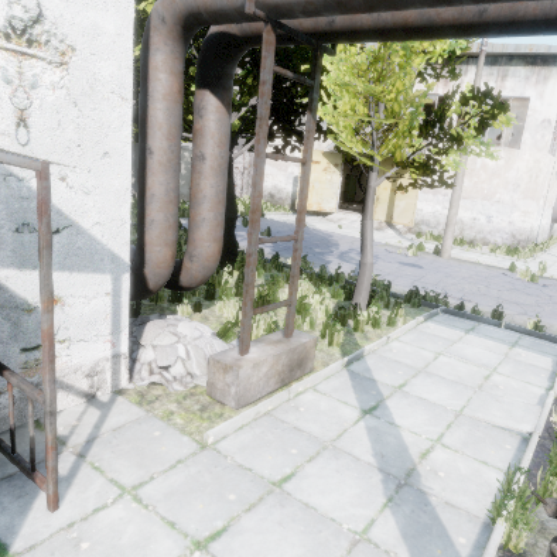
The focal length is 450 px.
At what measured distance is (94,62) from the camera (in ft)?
17.0

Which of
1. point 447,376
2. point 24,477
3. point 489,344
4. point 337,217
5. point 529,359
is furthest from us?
point 337,217

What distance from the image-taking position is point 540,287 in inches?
603

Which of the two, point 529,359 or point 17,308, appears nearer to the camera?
point 17,308

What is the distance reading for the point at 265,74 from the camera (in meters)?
5.42

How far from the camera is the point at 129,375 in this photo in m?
6.80

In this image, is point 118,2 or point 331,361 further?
point 331,361

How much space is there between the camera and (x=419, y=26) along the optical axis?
16.3ft

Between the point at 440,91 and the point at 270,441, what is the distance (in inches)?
973

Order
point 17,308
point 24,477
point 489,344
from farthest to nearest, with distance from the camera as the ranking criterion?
point 489,344 → point 17,308 → point 24,477

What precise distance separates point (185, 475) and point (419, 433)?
9.74 ft

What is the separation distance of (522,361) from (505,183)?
17.7 metres

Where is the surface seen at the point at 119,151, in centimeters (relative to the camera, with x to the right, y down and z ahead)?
(-184, -149, 563)

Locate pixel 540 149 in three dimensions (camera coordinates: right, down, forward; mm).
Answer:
(13464, -6614, 21757)

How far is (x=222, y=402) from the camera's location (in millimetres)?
6189

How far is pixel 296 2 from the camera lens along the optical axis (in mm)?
4846

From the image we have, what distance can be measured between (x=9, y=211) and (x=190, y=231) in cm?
310

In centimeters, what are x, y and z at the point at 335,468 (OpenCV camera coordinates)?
(66, 213, 500)

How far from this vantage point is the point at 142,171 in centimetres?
674

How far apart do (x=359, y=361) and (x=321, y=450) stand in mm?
2790

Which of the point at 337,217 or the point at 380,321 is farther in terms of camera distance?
the point at 337,217

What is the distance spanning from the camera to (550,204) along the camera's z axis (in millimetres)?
27099

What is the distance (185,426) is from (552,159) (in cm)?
2577
